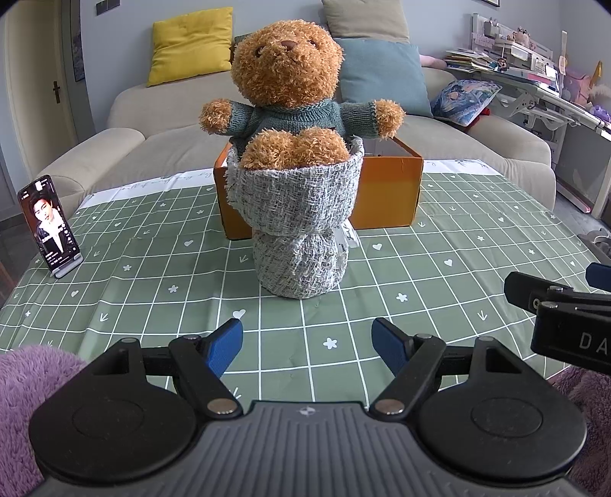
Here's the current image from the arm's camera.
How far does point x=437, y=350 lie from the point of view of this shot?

Depth: 3.2in.

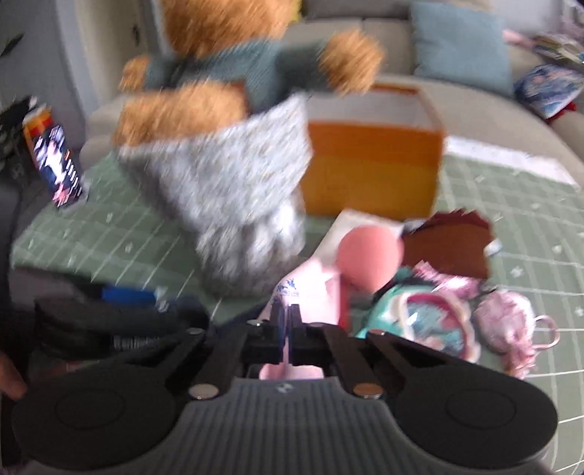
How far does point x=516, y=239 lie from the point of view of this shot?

Depth: 10.5in.

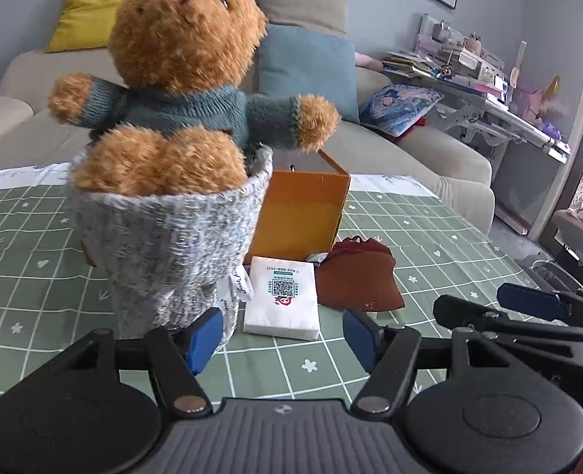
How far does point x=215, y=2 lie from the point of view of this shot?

Depth: 5.8in.

